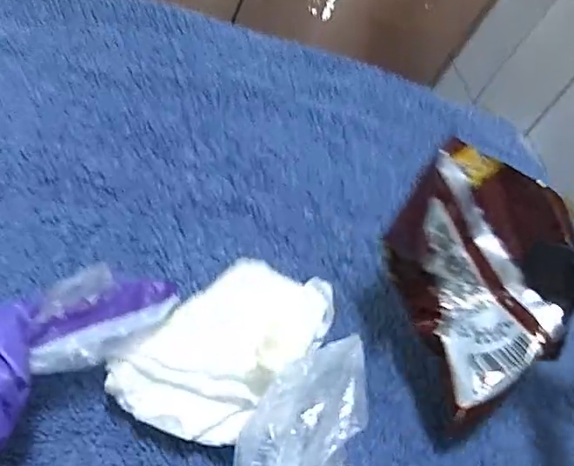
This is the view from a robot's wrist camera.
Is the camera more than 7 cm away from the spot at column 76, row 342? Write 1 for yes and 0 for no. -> 1
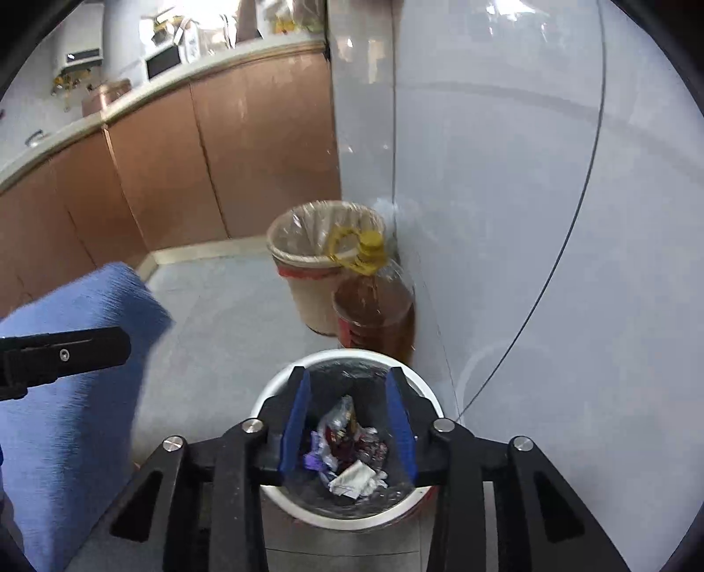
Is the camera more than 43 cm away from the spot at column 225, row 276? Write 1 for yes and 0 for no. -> 1
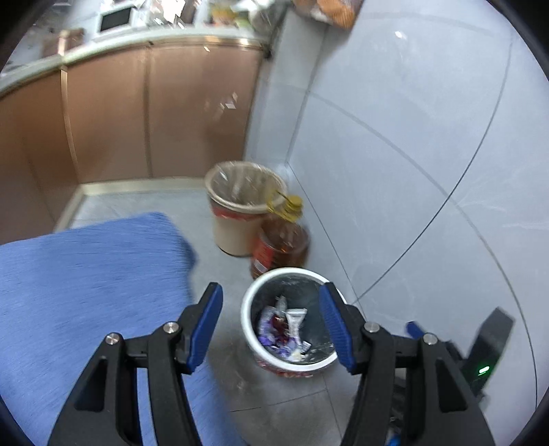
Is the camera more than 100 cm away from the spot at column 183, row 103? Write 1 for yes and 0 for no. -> 0
